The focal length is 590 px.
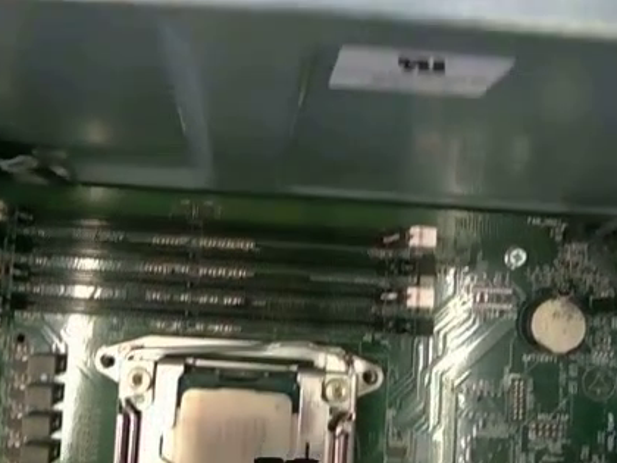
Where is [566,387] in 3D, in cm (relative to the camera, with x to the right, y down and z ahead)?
(9.3, 5.7, 21.9)

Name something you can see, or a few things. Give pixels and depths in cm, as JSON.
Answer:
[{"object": "cpu cover", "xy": [238, 366], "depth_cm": 20.2}, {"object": "case wall", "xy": [224, 78], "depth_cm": 11.4}, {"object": "coin battery", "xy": [556, 324], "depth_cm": 21.5}]

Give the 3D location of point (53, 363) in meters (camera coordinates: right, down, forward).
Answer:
(-0.088, 0.046, 0.192)

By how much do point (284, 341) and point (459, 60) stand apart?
0.13 m

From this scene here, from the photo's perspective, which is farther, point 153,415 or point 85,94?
point 153,415

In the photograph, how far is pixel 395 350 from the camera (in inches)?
8.38

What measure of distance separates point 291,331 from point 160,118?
3.82 inches

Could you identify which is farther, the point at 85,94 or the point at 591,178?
the point at 591,178

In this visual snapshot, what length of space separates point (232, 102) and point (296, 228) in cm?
9.1

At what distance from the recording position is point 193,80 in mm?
115

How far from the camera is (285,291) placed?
209mm

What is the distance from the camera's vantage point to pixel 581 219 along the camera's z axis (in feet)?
0.74

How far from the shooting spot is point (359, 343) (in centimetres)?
21.1

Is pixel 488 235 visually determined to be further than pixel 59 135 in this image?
Yes

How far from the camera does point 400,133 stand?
144mm

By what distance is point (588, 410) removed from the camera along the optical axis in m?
0.22

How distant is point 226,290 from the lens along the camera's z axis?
20.7cm

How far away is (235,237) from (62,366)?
0.252 feet
